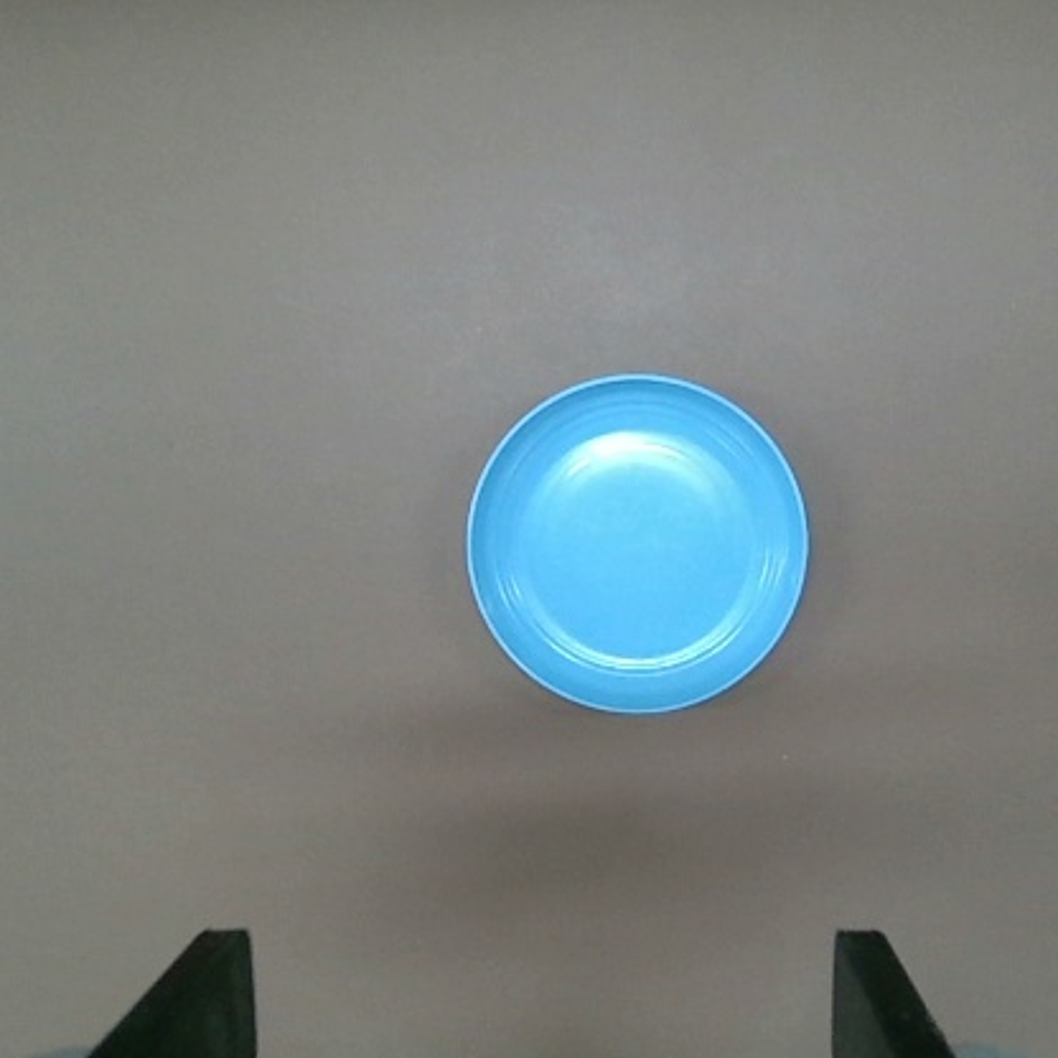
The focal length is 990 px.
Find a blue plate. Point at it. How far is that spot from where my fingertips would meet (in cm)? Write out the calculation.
Where the fingertips would meet: at (546, 951), depth ≈ 16.4 cm
Blue plate: at (637, 542), depth ≈ 59.2 cm
Forward = object depth - fingertip depth = 59.2 - 16.4 = 42.8 cm
Right of the fingertips ≈ 2.8 cm
Down from the fingertips ≈ -8.3 cm
Straight-line distance = √(forward² + right² + down²) = √(42.8² + 2.8² + (-8.3)²) = 43.7 cm
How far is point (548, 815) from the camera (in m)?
0.619
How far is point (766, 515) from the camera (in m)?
0.582
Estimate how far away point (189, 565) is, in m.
0.605
